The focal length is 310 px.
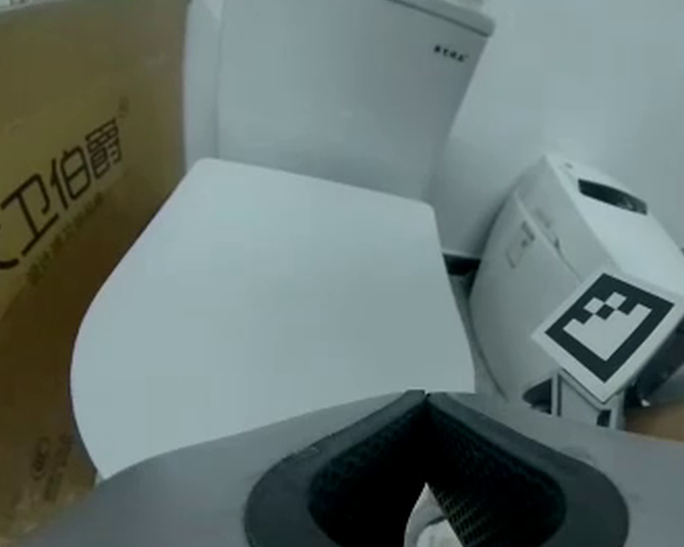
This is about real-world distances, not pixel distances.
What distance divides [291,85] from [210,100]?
0.381 metres

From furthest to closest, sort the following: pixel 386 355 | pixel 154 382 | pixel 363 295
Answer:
pixel 363 295 → pixel 386 355 → pixel 154 382

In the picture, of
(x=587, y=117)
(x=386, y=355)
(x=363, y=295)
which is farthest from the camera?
(x=587, y=117)

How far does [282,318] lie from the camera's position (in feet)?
1.022

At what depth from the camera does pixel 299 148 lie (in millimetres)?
449

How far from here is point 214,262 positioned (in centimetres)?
33.5

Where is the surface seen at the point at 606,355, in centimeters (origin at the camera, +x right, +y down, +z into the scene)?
(11.6, 4.1, 10.9)

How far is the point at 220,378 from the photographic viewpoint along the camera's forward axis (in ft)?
0.872

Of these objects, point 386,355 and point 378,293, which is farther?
point 378,293

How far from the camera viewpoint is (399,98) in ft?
1.272

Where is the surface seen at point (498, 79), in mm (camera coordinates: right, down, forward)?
(336, -441, 565)

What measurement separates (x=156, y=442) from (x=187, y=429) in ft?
0.085

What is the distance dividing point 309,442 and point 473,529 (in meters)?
0.057

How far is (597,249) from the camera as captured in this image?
43.7cm

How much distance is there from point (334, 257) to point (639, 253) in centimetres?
58.0

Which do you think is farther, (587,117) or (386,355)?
(587,117)

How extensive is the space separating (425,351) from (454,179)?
58.9 cm

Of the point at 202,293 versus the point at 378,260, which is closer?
the point at 202,293

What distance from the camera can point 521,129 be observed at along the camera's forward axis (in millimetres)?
639

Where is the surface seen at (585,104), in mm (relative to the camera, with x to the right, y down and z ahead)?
(597, -427, 564)

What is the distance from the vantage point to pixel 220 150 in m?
0.462

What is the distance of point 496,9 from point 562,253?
0.540m

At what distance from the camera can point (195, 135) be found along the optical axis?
71.6 cm
